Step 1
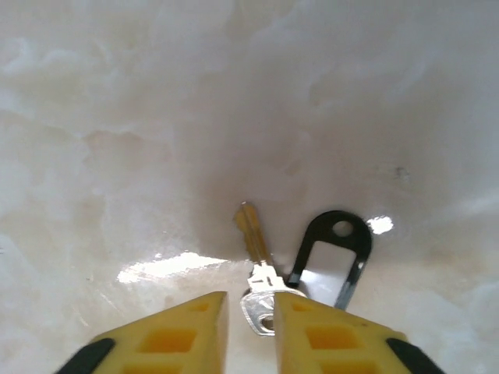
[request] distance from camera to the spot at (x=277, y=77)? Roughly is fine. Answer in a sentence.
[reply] As far as I can tell, the spot at (x=277, y=77) is 9 cm from the camera.
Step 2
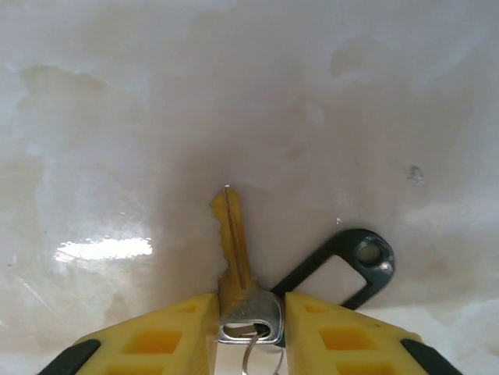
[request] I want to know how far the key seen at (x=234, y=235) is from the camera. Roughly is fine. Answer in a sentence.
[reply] The camera is separated from the key seen at (x=234, y=235) by 9 cm.
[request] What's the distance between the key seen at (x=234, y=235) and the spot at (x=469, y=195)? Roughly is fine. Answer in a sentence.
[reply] The segment joining the key seen at (x=234, y=235) and the spot at (x=469, y=195) has a length of 7 cm.
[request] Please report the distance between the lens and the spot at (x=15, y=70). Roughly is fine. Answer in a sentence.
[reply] The z-distance from the camera to the spot at (x=15, y=70) is 7 cm.
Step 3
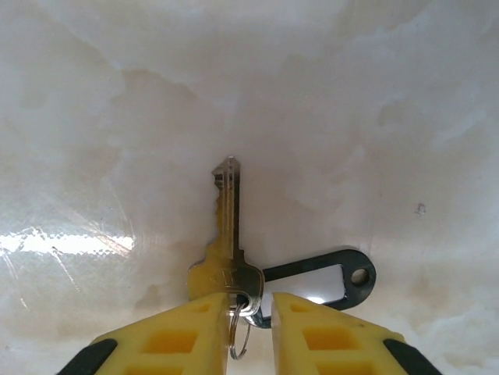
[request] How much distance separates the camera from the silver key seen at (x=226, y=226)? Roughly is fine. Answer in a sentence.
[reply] The distance from the camera to the silver key seen at (x=226, y=226) is 9 cm.
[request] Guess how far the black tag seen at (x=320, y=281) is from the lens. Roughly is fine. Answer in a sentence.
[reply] The black tag seen at (x=320, y=281) sits 11 cm from the camera.
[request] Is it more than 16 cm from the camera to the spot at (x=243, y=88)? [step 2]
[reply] Nope
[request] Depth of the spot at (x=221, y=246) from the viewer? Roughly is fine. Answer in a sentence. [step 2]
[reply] The distance between the lens and the spot at (x=221, y=246) is 9 cm.
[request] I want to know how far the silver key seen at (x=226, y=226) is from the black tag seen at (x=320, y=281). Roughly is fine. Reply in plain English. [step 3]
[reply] Straight-line distance, the silver key seen at (x=226, y=226) to the black tag seen at (x=320, y=281): 4 cm.
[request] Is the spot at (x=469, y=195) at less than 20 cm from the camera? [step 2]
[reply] Yep
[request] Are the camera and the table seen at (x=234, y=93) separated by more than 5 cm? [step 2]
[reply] Yep
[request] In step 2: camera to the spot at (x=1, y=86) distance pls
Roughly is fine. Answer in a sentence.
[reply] From where the picture was taken, the spot at (x=1, y=86) is about 7 cm away.
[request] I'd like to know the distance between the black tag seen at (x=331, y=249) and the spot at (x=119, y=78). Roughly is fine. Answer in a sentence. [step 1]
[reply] The estimated distance from the spot at (x=119, y=78) to the black tag seen at (x=331, y=249) is 9 cm.
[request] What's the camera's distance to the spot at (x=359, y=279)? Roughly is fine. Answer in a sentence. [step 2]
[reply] Looking through the camera, the spot at (x=359, y=279) is about 9 cm away.
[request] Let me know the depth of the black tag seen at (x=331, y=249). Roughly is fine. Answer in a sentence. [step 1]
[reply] The depth of the black tag seen at (x=331, y=249) is 10 cm.
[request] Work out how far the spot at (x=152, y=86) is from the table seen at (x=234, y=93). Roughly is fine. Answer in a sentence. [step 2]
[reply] The segment joining the spot at (x=152, y=86) and the table seen at (x=234, y=93) has a length of 2 cm.
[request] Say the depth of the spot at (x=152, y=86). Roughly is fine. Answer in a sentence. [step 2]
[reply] The spot at (x=152, y=86) has a depth from the camera of 7 cm.
